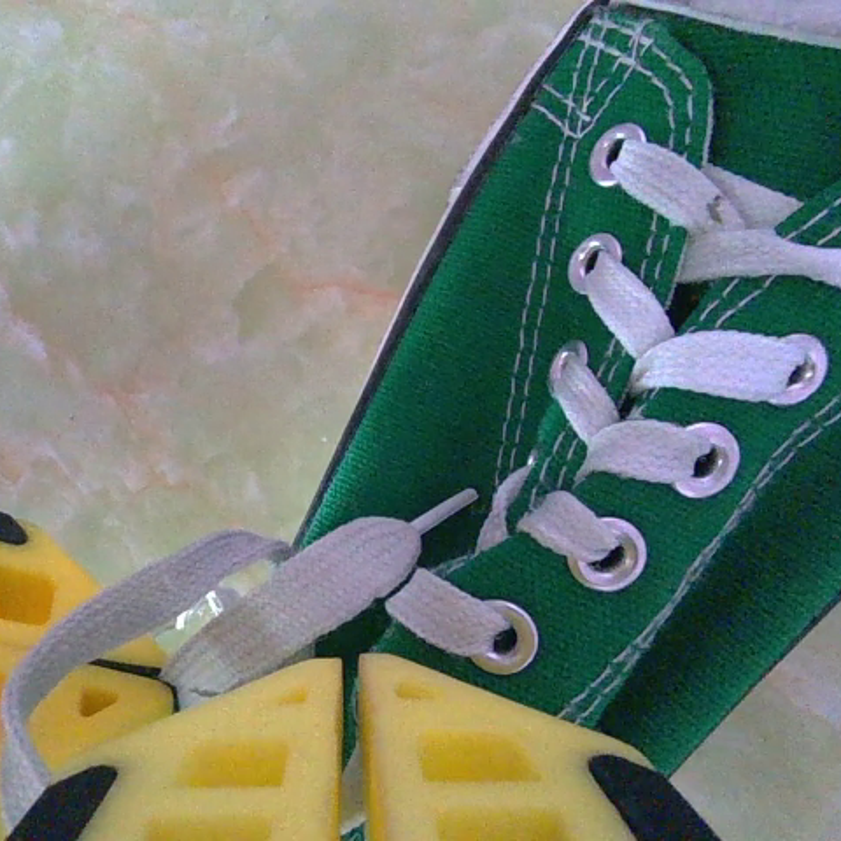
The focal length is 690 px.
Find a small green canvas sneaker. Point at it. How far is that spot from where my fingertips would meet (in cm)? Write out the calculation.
Where the fingertips would meet: pixel (352, 689), depth ~ 9.3 cm
Small green canvas sneaker: pixel (640, 349), depth ~ 9.1 cm
Ahead = object depth - fingertip depth = 9.1 - 9.3 = -0.2 cm
Right of the fingertips ~ 3.9 cm
Down from the fingertips ~ -4.6 cm
Distance = sqrt(ahead**2 + right**2 + down**2) = sqrt((-0.2)**2 + 3.9**2 + (-4.6)**2) = 6.0 cm
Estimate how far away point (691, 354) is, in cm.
8.4
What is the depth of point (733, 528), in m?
0.087
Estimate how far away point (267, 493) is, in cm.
15.7
